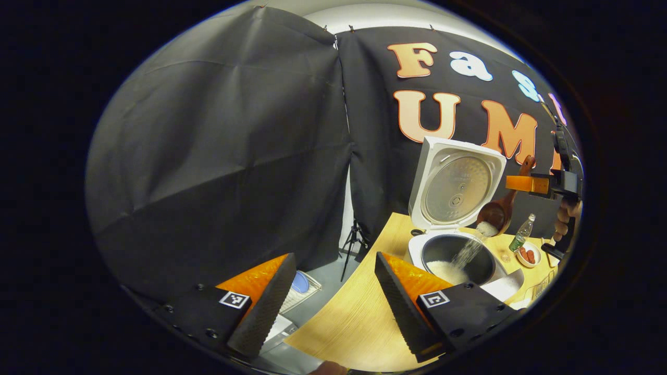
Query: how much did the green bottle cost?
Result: I can't tell the bottle's price from the photo.
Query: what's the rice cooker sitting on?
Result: It's on a light wooden table.
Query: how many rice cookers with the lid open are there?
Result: There is one open rice cooker.
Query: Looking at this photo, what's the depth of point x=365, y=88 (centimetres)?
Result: 77.6 centimeters.
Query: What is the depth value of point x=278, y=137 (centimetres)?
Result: 51.7 centimeters.
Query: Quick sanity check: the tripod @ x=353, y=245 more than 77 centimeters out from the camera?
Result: Yes.
